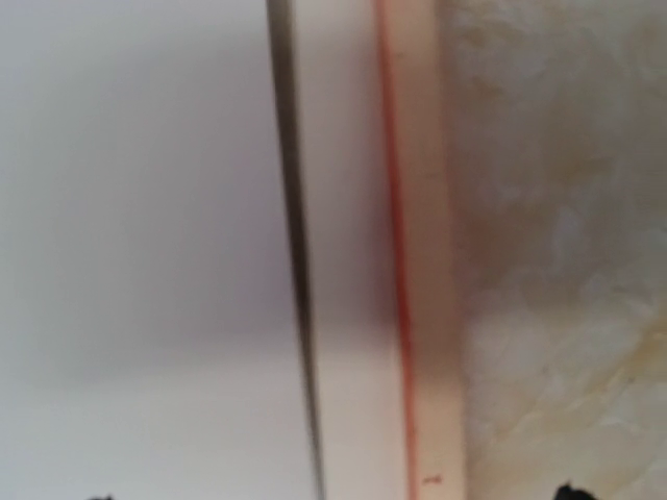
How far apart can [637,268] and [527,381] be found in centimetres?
5.8

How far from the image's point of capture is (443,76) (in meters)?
0.167

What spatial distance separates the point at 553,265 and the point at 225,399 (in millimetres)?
116

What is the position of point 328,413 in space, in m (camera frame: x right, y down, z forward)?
(0.000, 0.051, 0.163)

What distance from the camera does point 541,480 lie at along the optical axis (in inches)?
6.73

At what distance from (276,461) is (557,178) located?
131 millimetres

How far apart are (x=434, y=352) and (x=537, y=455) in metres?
0.060

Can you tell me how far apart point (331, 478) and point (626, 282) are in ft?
0.401

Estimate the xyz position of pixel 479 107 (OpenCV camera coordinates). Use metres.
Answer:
(0.050, -0.047, 0.168)

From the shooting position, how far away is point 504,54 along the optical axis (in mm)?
169

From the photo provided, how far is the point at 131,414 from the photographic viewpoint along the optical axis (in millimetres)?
156

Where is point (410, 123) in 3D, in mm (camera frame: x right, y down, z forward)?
(24, -38, 155)

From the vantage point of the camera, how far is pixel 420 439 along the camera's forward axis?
0.153m

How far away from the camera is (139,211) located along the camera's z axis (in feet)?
0.514

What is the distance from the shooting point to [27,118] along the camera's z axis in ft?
0.502

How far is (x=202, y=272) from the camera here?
159 millimetres

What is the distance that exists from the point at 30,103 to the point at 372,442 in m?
0.154

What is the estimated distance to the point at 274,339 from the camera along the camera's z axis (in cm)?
16.1
